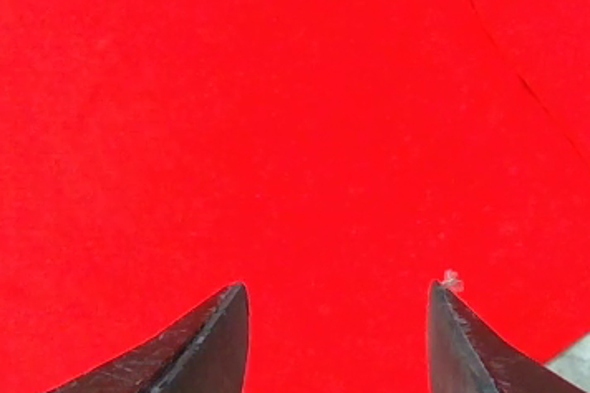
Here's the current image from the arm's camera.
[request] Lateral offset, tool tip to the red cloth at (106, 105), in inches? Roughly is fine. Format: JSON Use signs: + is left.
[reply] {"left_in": 4}
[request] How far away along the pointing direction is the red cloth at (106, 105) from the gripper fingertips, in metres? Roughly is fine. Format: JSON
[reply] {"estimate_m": 0.15}
